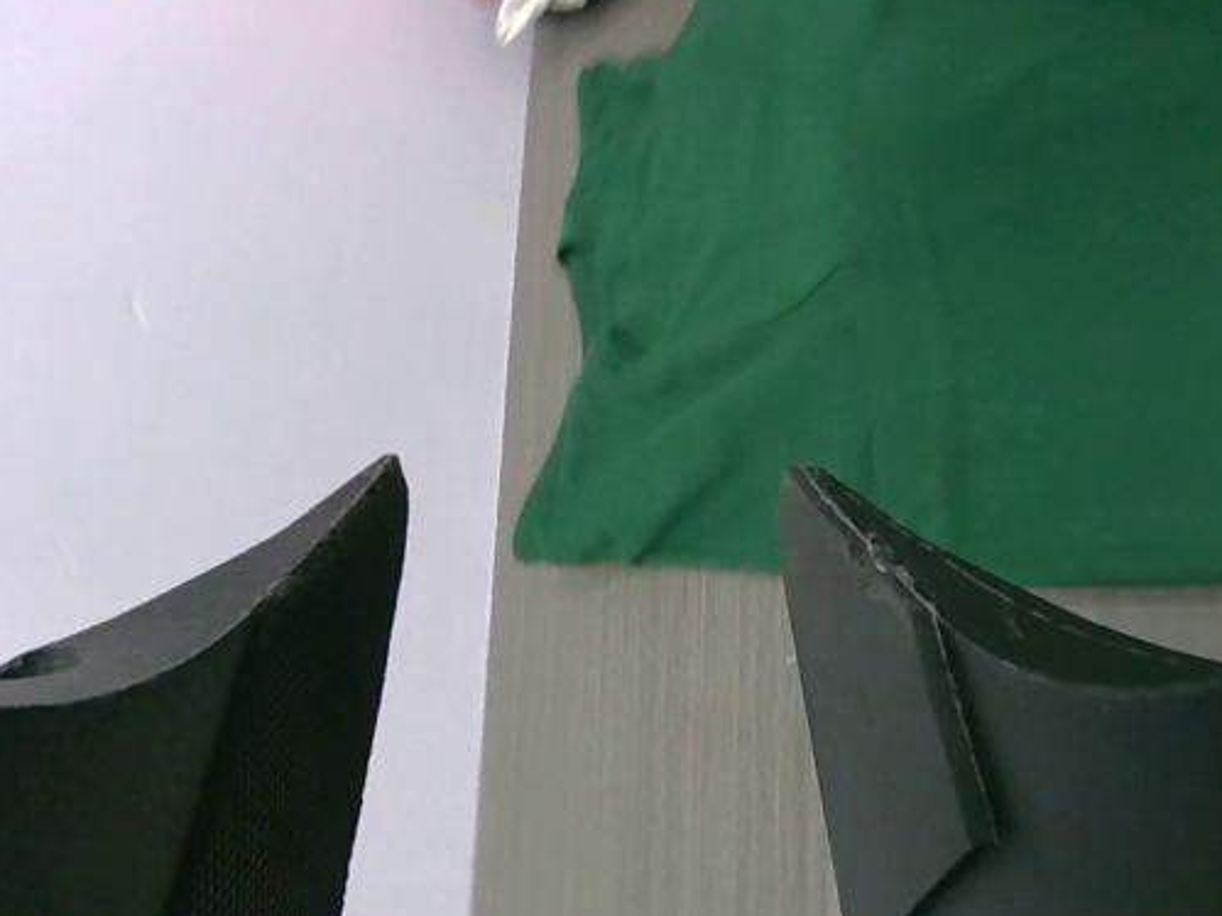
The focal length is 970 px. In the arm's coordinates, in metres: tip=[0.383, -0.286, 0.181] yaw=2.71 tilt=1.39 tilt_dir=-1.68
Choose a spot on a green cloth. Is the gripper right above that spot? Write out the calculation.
Green cloth: pixel (995, 211)
Going straight down, the gripper lands at: (1208, 551)
Offset right in the picture ≈ -0.038 m
Offset up in the picture ≈ 0.106 m
Picture right, in the arm's axes = (cos(yaw), sin(yaw)) = (cos(2.71), sin(2.71)) = (-0.908, 0.418)
Picture up, in the arm's axes = (-sin(yaw), cos(yaw)) = (-0.418, -0.908)
Move = offset right × picture right + offset up × picture up = -0.038 × (-0.908, 0.418) + 0.106 × (-0.418, -0.908) = (-0.010, -0.112) m
Goal = tip + move = (0.383, -0.286) + (-0.010, -0.112) = (0.373, -0.398) m
Distance to move = √((-0.010)² + (-0.112)²) = 0.112 m
Lined up (within 0.02 m)? 0.112 ≥ 0.02, so no
